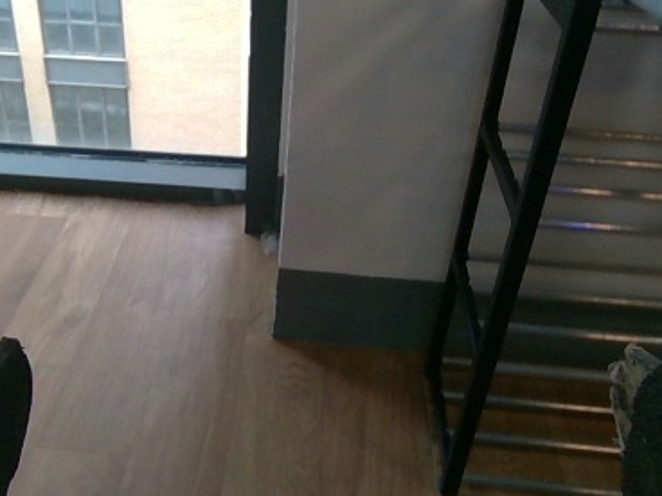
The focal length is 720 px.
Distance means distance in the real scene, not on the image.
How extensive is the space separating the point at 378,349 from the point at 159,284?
12.80 inches

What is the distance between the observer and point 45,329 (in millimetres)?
911

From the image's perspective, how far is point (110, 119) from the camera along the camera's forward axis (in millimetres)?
1204

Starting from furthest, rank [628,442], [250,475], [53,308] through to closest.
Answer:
[53,308]
[250,475]
[628,442]

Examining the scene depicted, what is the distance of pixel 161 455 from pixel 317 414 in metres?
0.180

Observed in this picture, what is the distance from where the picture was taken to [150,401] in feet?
2.698

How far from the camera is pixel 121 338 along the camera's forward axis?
2.975 ft

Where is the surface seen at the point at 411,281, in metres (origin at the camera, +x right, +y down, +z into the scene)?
(0.088, 0.037, 0.826)

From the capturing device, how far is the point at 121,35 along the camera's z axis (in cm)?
111.8

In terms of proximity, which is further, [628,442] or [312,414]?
[312,414]

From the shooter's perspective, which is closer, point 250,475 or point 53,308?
point 250,475

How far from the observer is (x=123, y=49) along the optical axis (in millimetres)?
1132

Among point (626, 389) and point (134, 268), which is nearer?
point (626, 389)

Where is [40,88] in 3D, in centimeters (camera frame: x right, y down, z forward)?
(-49.6, -27.2, 117.2)

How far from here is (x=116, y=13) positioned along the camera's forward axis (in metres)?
1.095

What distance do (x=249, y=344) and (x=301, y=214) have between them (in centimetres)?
22.1

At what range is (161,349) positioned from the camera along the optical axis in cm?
89.6

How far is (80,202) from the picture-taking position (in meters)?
1.180

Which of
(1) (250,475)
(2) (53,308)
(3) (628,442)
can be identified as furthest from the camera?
(2) (53,308)

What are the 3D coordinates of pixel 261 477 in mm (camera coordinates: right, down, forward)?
(-73, 237, 750)

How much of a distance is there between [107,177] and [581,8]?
92.7 cm

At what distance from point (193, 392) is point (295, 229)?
0.232 m

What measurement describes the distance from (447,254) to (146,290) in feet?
1.420
